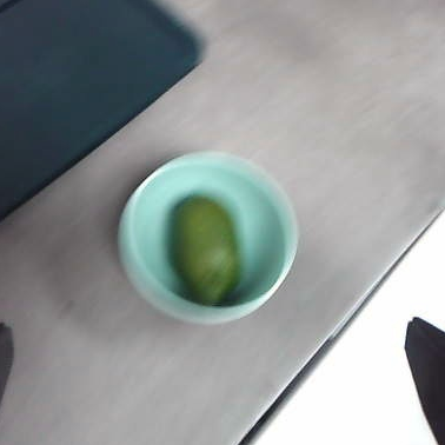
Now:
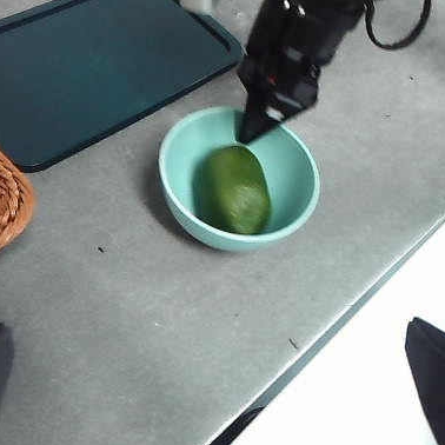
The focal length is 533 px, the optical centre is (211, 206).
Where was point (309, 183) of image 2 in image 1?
[277, 225]
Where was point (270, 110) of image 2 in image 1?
moved
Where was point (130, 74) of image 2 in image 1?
[79, 93]
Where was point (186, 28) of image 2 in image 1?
[139, 23]
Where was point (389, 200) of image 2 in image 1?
[368, 215]
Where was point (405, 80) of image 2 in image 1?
[389, 58]
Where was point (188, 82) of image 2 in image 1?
[146, 95]
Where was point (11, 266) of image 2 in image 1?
out of view
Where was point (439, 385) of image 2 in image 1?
on the gripper
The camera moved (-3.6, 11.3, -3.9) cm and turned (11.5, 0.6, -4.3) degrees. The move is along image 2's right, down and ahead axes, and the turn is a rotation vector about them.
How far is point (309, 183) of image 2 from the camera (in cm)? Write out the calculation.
In image 1: (277, 225)
Lens distortion: small
Corrected for the turn = (277, 225) rotated by (-11.5, -0.6, 4.3) degrees = (267, 339)
Disparity in y = 339 - 183 = 156 px
Pixels from centre = 339 - 206 = 133 px
Depth = (focal length * move down - pixels from centre * move ahead) / disparity = (533 * 11.3 - 133 * (-3.9)) / 156 = (6022.9 - (-518.7)) / 156 = 6541.6 / 156 = 41.9 cm
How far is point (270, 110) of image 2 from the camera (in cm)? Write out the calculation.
In image 1: it moved, so can't triangulate
Estimated depth ~ 41.3 cm
